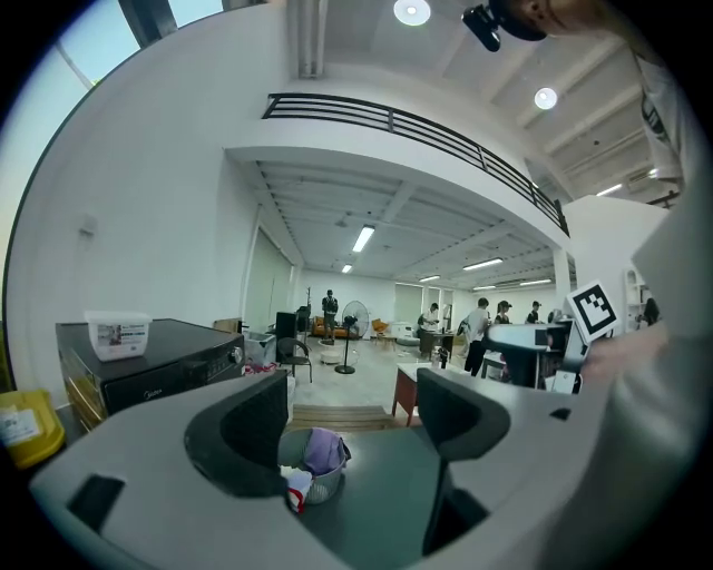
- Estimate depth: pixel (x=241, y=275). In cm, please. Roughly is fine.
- About 211 centimetres
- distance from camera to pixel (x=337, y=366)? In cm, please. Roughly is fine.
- About 343 centimetres
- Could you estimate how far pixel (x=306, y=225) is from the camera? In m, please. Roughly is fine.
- About 3.43 metres
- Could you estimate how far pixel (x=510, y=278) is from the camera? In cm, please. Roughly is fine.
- About 442 centimetres
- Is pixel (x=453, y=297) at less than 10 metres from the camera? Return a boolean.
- True
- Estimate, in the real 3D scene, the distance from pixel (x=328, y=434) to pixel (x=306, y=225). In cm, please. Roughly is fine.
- About 356 centimetres
